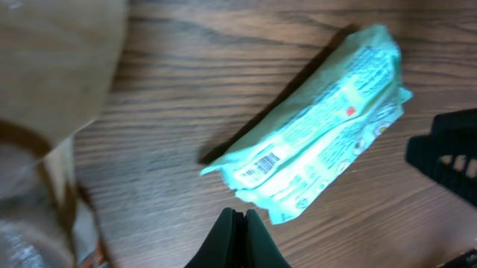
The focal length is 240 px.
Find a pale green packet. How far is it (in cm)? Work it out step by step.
Location: (291, 156)
Endpoints: (242, 200), (399, 56)
Size in the image = sqrt((399 - 242)^2 + (200 - 56)^2) = 213 px
Real size ≈ 12.3 cm
Distance from the camera = focal length * real size / size in the image = 240 * 12.3 / 213 = 13.9 cm
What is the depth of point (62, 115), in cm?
8.7
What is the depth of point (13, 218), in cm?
9.4
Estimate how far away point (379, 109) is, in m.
0.15
